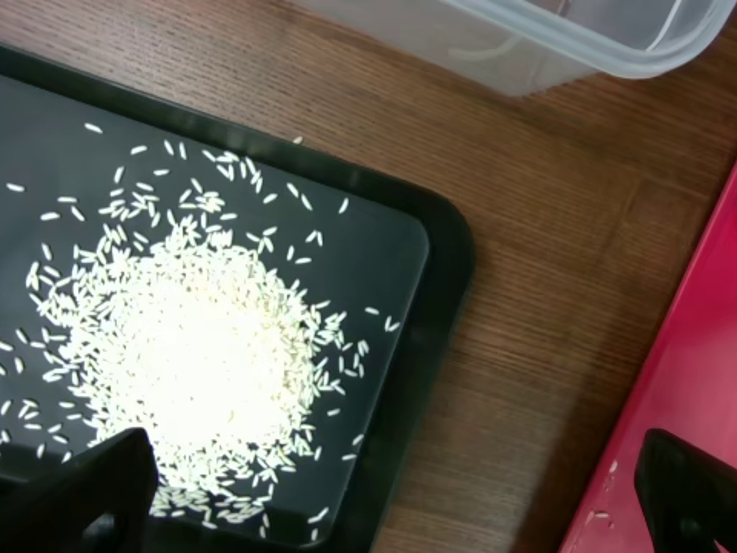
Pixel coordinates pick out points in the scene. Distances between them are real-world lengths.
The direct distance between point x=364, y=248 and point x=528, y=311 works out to 8.0 cm.
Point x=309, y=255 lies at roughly 21.2 cm from the camera.
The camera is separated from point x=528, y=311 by 22.3 cm.
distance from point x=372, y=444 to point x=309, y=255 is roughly 9.1 cm
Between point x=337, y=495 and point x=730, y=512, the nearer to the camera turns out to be point x=730, y=512.
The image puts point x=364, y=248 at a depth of 21.3 cm.
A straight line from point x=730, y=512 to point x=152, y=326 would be 20.6 cm long.
